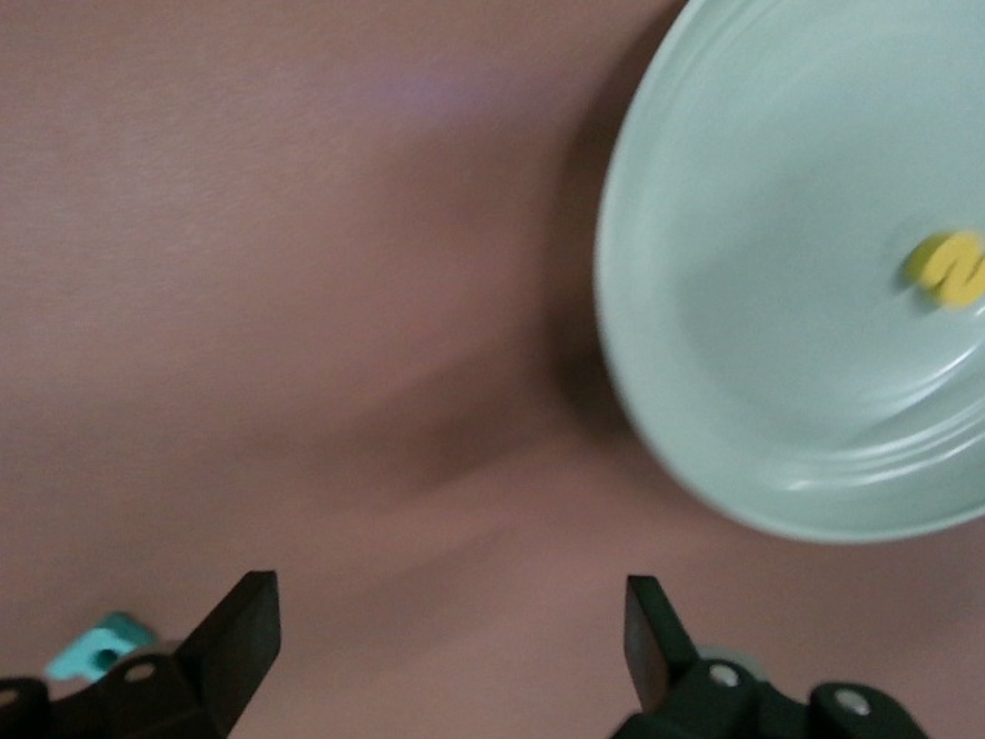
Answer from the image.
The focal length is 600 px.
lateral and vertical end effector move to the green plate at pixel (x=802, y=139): 10.3 centimeters to the right / 12.7 centimeters up
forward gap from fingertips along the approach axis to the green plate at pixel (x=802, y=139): 2.7 centimeters
